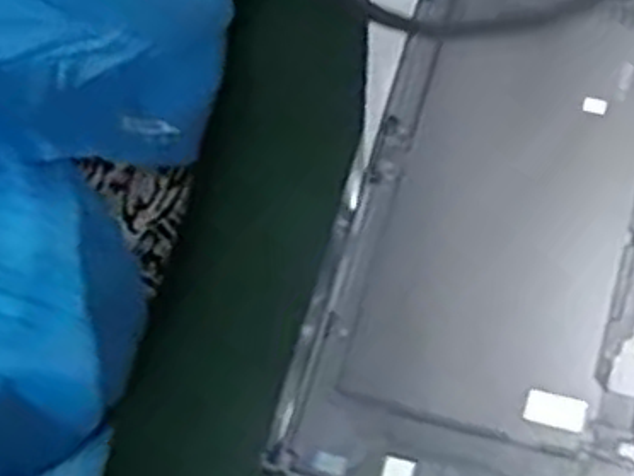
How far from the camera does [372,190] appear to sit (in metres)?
0.384

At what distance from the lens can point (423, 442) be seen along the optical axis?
36.3cm

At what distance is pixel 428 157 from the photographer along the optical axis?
1.253ft

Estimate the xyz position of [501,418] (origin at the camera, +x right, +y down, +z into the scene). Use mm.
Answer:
(67, 66, 356)

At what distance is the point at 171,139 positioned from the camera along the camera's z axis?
35.8 centimetres

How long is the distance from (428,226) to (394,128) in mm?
41

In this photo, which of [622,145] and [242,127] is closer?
[622,145]

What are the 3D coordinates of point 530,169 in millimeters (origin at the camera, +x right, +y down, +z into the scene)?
(82, -26, 369)

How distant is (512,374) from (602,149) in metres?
0.092

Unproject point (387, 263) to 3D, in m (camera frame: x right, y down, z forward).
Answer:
(0.028, 0.010, 0.378)

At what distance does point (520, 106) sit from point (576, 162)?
0.032m

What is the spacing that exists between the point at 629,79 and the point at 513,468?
0.154m

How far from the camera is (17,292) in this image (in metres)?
0.260

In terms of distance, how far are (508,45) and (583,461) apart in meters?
0.163

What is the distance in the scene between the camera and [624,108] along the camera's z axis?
0.364m

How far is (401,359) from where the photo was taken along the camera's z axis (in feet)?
1.216

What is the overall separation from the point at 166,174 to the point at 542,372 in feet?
0.500

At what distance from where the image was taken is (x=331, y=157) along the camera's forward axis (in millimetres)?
415

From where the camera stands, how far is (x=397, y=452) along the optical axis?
364 millimetres
